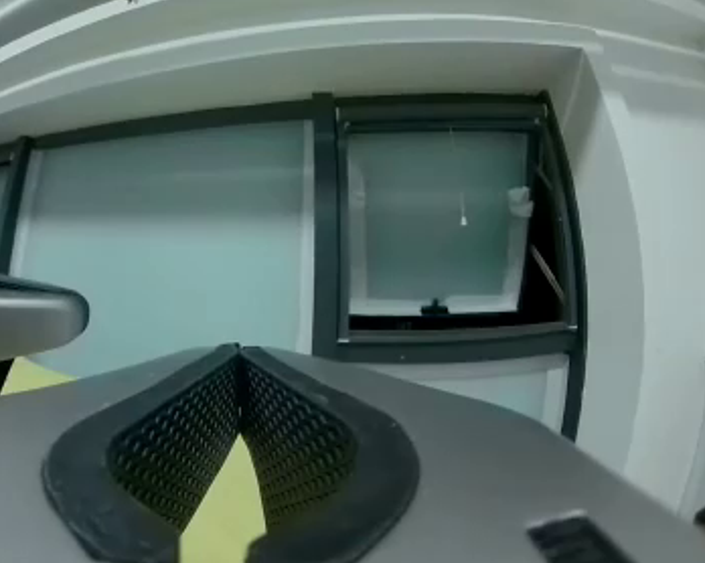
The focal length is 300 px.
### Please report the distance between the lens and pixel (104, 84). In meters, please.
0.679 meters

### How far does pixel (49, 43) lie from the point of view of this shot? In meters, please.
0.543 meters

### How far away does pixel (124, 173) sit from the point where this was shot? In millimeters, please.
1008 millimeters

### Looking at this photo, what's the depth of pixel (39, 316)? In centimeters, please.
9.4 centimeters

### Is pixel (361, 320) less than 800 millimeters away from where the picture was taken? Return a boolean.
false

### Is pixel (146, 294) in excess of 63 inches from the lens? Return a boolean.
false

